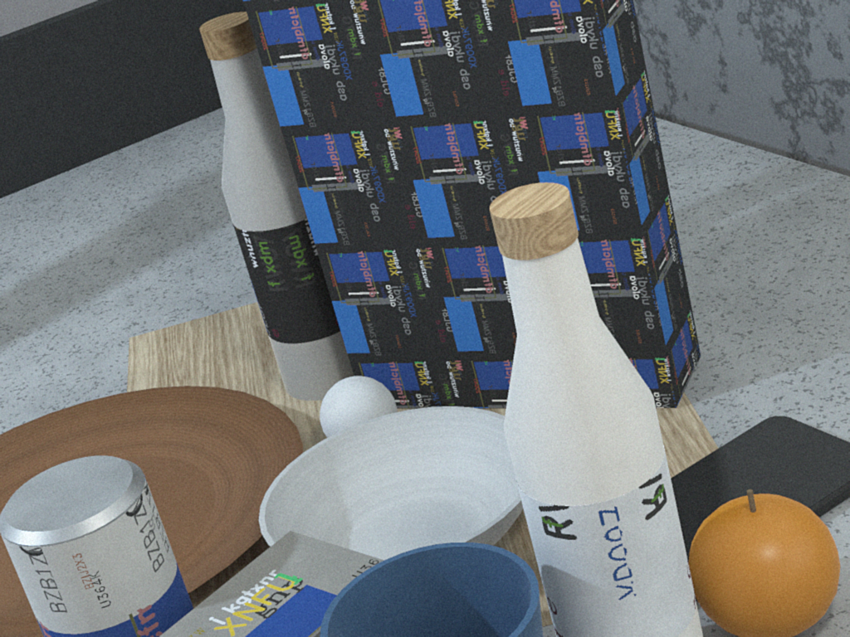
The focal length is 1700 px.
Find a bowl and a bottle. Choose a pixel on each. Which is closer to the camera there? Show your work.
Bowl: at (400, 484), depth ≈ 90.3 cm
Bottle: at (585, 440), depth ≈ 64.1 cm
Depths: 64.1 < 90.3
Closer: bottle
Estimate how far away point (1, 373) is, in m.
1.173
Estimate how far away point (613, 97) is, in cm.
84.2
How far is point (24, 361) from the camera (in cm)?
118.2
